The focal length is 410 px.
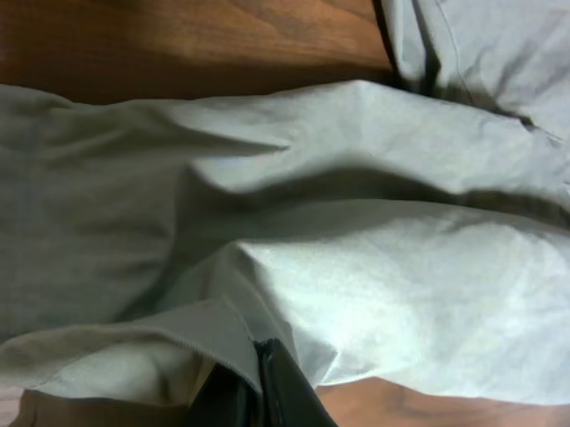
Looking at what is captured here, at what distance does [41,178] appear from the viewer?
0.511ft

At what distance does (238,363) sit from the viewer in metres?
0.08

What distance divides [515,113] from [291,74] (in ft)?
0.54

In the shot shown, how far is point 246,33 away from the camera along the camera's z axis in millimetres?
183

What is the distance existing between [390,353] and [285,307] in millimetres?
80

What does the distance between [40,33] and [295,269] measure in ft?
0.47

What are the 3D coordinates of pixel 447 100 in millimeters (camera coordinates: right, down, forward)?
(95, -66, 245)

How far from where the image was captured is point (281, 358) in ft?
0.26

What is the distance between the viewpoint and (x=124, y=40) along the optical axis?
0.526 ft

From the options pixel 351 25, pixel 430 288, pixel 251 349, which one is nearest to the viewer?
pixel 251 349

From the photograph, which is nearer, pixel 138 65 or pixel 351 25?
pixel 138 65

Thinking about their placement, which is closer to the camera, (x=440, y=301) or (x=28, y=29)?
(x=28, y=29)

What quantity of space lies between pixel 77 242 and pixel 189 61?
0.300 feet

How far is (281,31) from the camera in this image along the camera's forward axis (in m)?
0.19

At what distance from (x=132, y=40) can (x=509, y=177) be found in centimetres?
25.4

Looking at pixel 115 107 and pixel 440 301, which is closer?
pixel 115 107

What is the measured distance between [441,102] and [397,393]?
20.2 centimetres

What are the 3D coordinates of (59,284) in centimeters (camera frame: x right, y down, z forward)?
(-9.7, 3.1, 16.7)

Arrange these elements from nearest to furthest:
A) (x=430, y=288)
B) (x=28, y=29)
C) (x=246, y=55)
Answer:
(x=28, y=29) → (x=246, y=55) → (x=430, y=288)

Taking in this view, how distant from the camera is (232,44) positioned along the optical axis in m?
0.18

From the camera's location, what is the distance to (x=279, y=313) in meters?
0.20

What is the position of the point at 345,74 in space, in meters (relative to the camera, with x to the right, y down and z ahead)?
(0.031, -0.072, 0.213)

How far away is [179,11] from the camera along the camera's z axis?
16.8cm
